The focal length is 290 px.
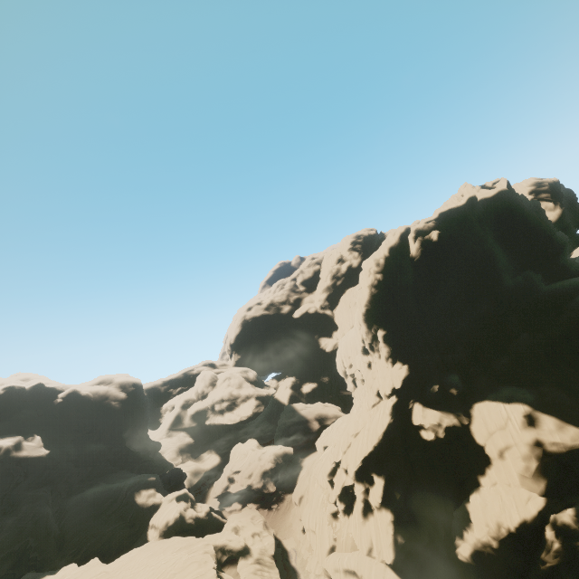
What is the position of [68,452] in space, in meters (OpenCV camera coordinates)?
(-41.52, 30.65, 54.34)

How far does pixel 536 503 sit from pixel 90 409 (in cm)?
7960

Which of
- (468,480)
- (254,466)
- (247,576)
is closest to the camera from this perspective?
(468,480)

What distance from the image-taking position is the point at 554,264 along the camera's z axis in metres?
44.3

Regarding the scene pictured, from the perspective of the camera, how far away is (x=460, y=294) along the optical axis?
133 ft

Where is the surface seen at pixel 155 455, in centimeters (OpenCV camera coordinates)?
(-3188, 3939, 6869)

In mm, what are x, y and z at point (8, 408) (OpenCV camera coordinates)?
(-54944, 23269, 56625)

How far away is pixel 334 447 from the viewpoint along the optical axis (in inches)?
1949

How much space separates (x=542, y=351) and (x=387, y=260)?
21.7 m

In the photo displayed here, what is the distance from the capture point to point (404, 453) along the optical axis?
35.8 meters

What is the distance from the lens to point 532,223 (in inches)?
1761

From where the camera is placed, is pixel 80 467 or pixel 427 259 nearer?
pixel 427 259

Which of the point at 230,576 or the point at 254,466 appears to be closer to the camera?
the point at 230,576

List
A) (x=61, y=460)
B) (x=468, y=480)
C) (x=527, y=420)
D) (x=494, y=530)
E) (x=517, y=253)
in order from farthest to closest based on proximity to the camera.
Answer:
(x=61, y=460), (x=517, y=253), (x=468, y=480), (x=527, y=420), (x=494, y=530)

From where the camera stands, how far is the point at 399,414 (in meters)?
38.3

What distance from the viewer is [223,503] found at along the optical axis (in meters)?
62.0

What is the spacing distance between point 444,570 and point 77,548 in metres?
49.6

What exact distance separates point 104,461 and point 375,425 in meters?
56.4

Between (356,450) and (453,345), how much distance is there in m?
20.2

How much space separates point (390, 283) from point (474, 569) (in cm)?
3148

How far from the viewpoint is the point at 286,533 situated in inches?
1951

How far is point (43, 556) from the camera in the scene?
4028cm

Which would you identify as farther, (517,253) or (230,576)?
(517,253)
